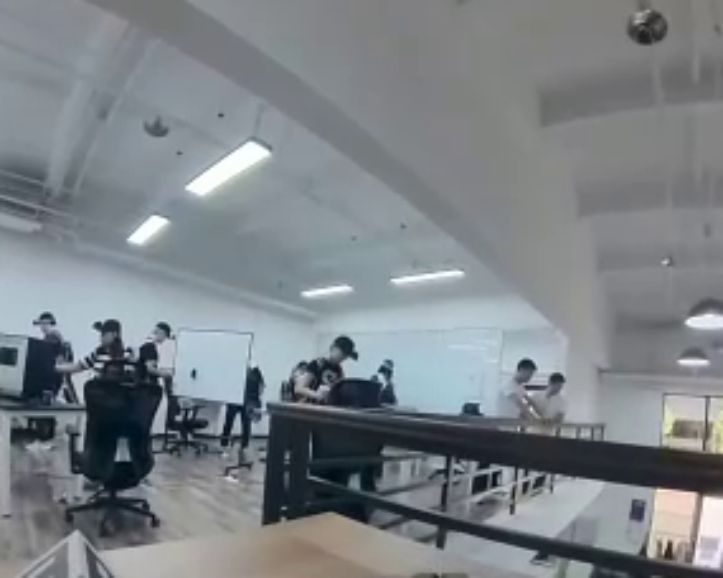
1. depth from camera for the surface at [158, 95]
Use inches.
approx. 138.6 inches
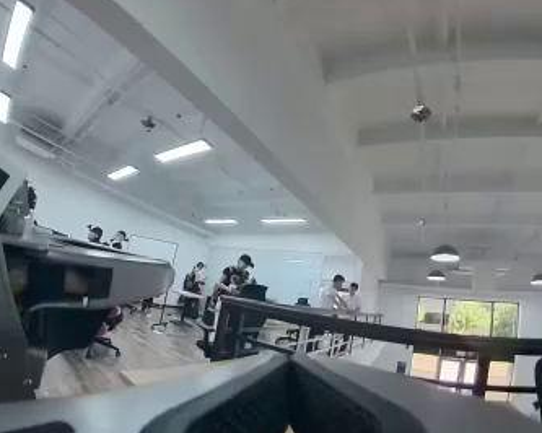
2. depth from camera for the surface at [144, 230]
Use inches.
approx. 243.1 inches
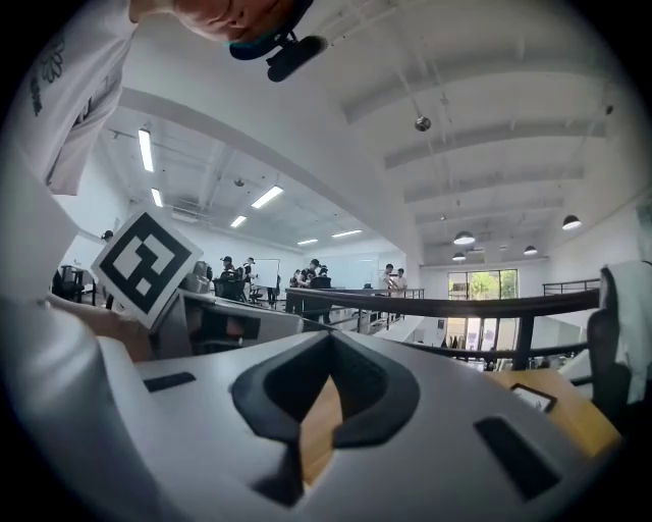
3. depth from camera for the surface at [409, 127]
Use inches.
approx. 79.6 inches
